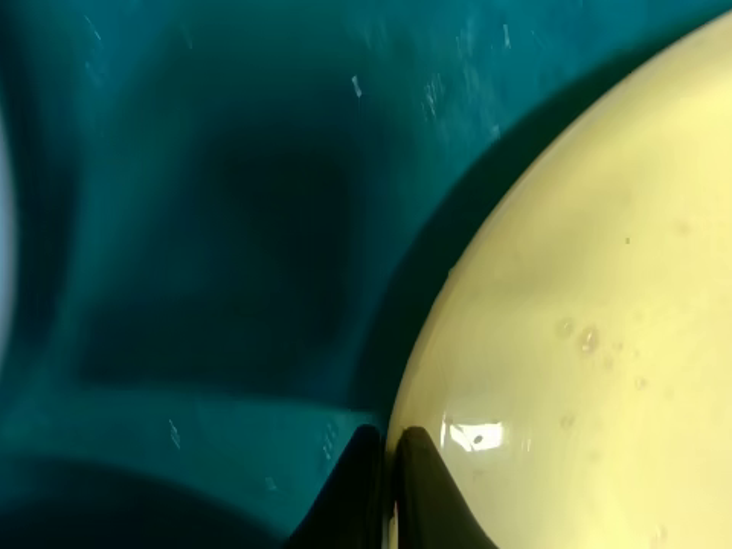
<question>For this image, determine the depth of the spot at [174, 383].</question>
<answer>10.4 centimetres</answer>
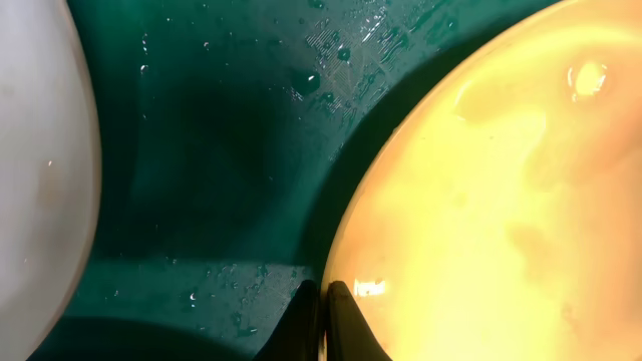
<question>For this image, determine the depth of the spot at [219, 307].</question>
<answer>10.8 centimetres</answer>
